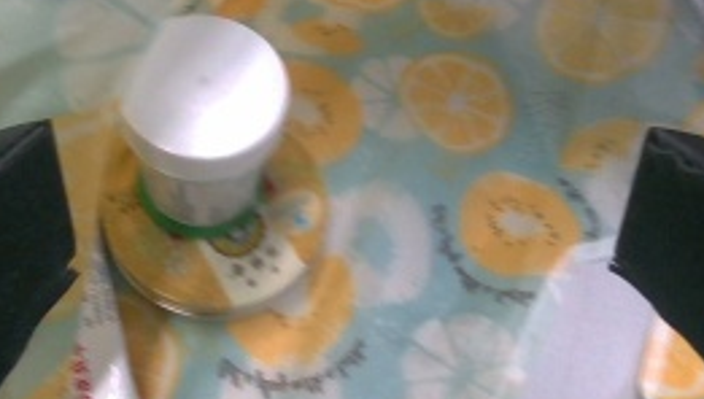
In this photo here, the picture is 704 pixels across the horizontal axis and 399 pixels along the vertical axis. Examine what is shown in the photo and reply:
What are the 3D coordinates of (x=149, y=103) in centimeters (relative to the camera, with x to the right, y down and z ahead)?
(-4.7, -2.2, 13.1)

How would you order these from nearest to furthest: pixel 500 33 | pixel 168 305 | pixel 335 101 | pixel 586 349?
pixel 168 305, pixel 586 349, pixel 335 101, pixel 500 33

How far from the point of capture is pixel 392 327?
0.20 m

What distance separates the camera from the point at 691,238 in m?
0.08

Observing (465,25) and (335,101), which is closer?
(335,101)

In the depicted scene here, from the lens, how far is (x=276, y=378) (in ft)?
0.61

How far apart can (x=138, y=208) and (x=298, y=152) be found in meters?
0.06

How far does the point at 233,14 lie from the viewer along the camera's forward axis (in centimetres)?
24.5

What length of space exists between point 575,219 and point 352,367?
10.7cm

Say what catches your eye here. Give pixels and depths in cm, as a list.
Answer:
- round flat tin (198,270): 17.2 cm
- white-lidded jar (206,106): 13.4 cm

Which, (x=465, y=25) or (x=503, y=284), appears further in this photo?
(x=465, y=25)

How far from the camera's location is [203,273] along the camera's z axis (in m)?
0.17

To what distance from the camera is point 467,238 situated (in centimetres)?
22.3

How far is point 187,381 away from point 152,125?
8.9cm

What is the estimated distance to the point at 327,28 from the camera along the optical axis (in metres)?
0.25

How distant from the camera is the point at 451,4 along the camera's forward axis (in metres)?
0.27

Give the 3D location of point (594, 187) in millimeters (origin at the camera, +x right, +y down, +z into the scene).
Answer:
(95, -5, 239)
